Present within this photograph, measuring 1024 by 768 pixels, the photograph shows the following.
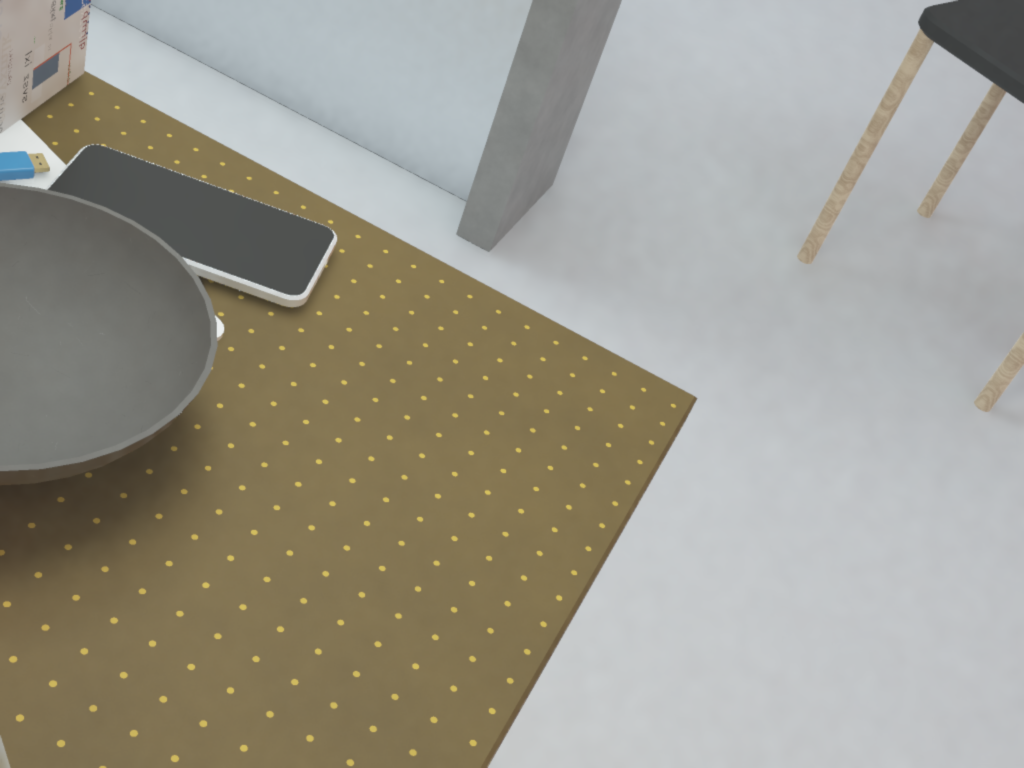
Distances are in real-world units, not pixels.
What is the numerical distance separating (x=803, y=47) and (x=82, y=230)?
8.054ft

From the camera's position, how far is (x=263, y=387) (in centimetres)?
69.1

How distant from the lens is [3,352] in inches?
25.49

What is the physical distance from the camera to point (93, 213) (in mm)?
677

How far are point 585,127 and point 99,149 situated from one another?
1.67m

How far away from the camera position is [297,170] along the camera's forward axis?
6.644 feet

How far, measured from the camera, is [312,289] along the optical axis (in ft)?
2.46

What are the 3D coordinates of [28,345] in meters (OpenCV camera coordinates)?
(-0.235, -0.019, 0.656)

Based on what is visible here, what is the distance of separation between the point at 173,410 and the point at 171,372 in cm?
4.0

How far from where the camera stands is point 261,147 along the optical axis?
204.2 centimetres

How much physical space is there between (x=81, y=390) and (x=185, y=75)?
5.214 feet

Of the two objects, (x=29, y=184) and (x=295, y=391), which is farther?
(x=29, y=184)

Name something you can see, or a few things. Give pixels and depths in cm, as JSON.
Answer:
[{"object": "phone", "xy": [206, 224], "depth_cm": 75.6}]

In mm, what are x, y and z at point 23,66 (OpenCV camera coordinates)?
(-278, -180, 766)

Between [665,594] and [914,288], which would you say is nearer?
[665,594]

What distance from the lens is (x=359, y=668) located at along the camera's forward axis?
583 millimetres

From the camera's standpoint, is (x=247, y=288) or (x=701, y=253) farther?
(x=701, y=253)

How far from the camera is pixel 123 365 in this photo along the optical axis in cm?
65.8
